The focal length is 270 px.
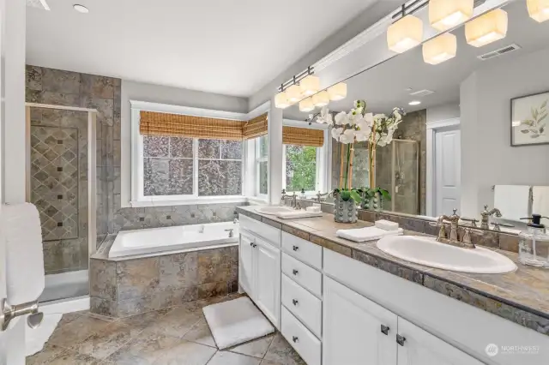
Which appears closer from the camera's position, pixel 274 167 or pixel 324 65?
pixel 324 65

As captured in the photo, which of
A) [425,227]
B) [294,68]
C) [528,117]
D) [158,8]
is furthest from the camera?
[294,68]

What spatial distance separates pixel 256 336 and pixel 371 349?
1120 millimetres

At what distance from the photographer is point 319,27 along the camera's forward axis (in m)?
2.04

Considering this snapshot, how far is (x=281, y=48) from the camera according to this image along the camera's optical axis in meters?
2.38

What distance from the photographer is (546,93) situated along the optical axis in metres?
1.10

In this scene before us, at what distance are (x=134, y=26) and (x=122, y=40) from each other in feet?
1.06

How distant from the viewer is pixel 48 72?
2893mm

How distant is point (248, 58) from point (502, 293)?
2.54m

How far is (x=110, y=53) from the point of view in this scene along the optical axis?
8.32ft

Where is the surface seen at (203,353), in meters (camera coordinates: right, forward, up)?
(-0.49, 1.88, -1.19)

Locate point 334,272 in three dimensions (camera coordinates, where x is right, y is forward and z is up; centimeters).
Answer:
(30, 138, -46)

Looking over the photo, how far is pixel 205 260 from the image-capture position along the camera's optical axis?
2.68 m

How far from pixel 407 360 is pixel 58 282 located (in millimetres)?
3413

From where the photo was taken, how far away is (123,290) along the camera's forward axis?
237 centimetres

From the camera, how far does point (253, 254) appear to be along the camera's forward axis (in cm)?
238

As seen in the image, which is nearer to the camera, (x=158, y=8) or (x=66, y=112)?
(x=158, y=8)

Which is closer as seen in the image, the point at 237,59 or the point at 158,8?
the point at 158,8

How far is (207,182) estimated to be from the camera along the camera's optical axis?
376 centimetres

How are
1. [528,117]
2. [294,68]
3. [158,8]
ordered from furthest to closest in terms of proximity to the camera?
[294,68] > [158,8] > [528,117]

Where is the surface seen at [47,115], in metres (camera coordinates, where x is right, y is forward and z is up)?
(-2.47, 2.94, 0.73)

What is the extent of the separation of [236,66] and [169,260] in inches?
79.9

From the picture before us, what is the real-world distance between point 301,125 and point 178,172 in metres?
1.85
